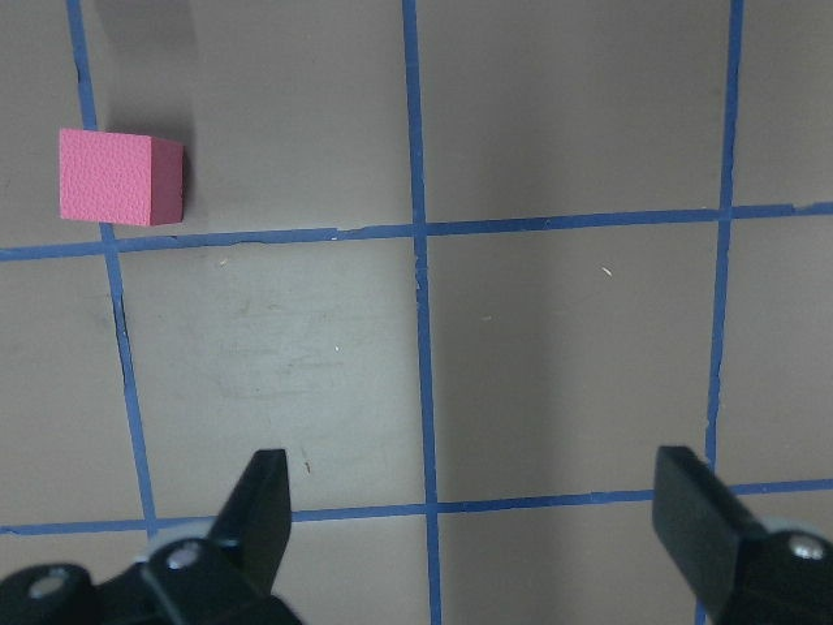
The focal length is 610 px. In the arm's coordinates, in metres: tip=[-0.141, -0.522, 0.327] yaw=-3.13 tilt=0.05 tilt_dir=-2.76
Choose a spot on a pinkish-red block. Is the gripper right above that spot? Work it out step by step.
Pinkish-red block: pixel (121, 179)
Going straight down, the gripper lands at: (432, 281)
Offset right in the picture ≈ -0.205 m
Offset up in the picture ≈ 0.082 m
Picture right, in the arm's axes = (cos(yaw), sin(yaw)) = (cos(-3.13), sin(-3.13)) = (-1.000, -0.012)
Picture up, in the arm's axes = (-sin(yaw), cos(yaw)) = (0.012, -1.000)
Move = offset right * picture right + offset up * picture up = -0.205 * (-1.000, -0.012) + 0.082 * (0.012, -1.000) = (0.206, -0.080) m
Target = tip + move = (-0.141, -0.522) + (0.206, -0.080) = (0.065, -0.602) m
Distance to move = sqrt(0.206^2 + (-0.080)^2) = 0.221 m
Lined up (within 0.02 m)? 0.221 >= 0.02, so no
